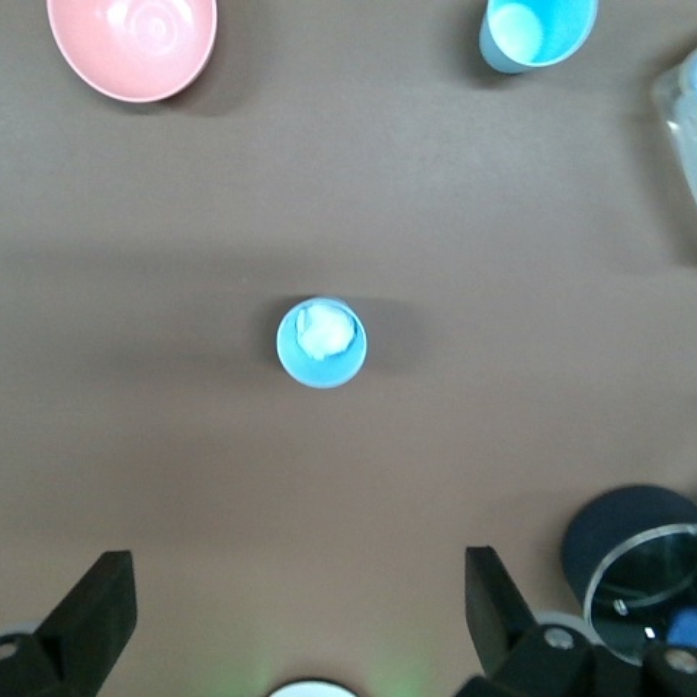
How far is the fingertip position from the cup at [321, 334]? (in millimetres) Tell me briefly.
The gap is 383 mm.
